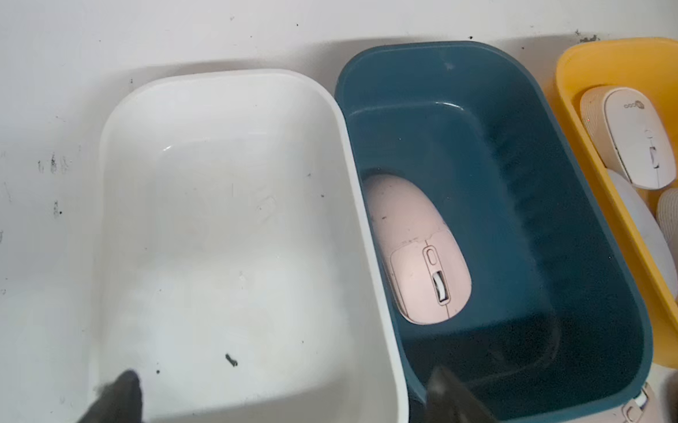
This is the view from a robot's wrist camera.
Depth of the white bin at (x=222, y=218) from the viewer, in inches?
11.5 in

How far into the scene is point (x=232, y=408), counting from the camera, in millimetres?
259 mm

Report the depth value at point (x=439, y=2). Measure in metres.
0.425 m

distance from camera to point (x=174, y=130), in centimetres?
28.6 cm

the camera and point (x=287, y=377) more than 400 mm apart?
no

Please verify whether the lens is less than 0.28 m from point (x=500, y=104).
no

